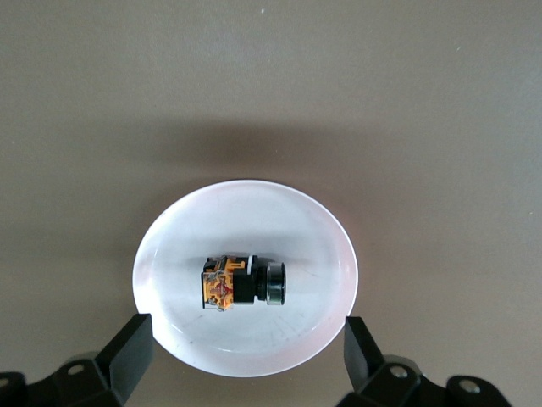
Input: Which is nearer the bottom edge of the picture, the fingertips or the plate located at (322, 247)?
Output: the fingertips
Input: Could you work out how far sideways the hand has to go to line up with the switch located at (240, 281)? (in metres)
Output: 0.013 m left
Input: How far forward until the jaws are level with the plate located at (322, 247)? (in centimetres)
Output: 11.8 cm
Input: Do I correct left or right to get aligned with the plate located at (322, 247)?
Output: right
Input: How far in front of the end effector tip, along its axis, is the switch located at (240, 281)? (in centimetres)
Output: 9.0 cm
